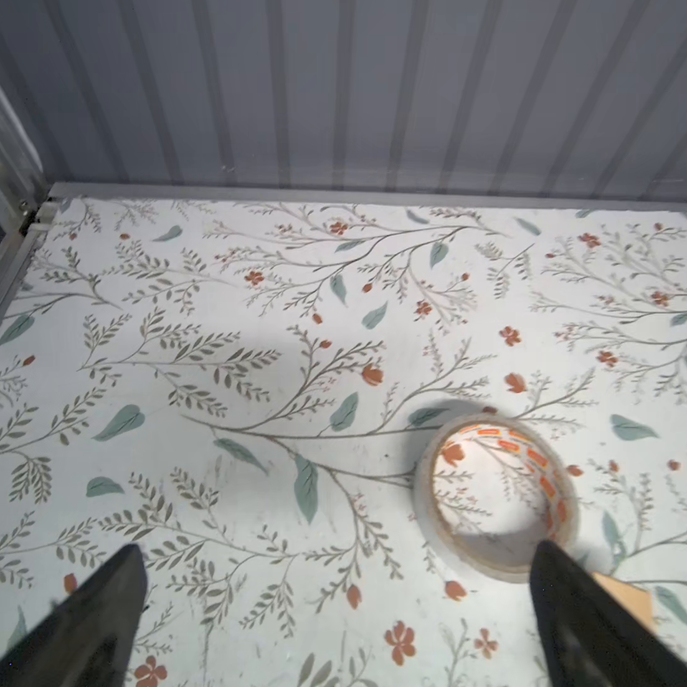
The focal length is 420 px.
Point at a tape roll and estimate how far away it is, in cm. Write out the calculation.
Location: (492, 489)
Opposite edges: (429, 544), (555, 452)
Span in pixels = sqrt((555 - 429)^2 + (544 - 452)^2) = 156 px
Physical span: about 9.4 cm
Distance from the camera = focal length * physical span / span in pixels = 420 * 9.4 / 156 = 25.3 cm
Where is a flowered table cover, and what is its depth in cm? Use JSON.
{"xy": [235, 356], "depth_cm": 31.3}
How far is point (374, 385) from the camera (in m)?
0.305
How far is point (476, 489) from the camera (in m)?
0.267
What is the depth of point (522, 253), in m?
0.386
